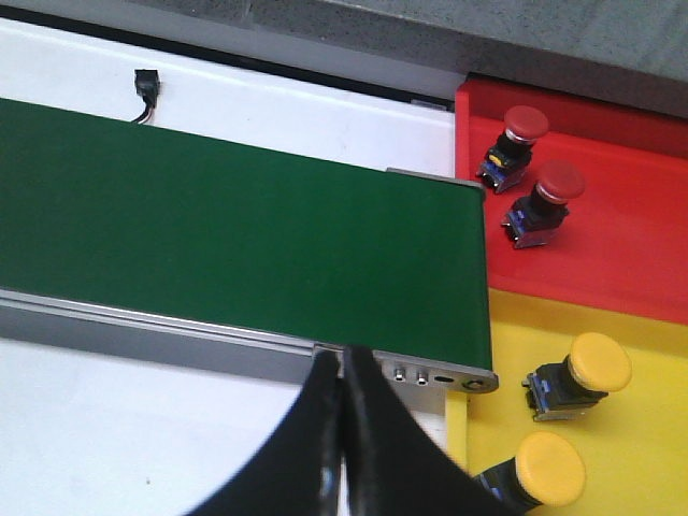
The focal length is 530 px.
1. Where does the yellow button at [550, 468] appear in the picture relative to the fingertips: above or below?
below
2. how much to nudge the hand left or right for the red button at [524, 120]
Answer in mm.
148 millimeters to the right
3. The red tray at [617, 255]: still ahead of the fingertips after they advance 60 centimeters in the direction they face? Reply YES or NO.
NO
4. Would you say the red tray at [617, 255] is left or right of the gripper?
right
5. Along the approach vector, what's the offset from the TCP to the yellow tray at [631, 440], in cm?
approx. 20.5 centimeters
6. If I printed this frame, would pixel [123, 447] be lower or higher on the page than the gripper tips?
lower
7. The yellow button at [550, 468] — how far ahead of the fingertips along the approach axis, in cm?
approx. 12.5 centimeters
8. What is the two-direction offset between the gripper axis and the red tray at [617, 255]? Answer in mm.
239 millimeters to the right; 102 millimeters down
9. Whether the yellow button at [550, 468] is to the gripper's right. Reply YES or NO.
YES
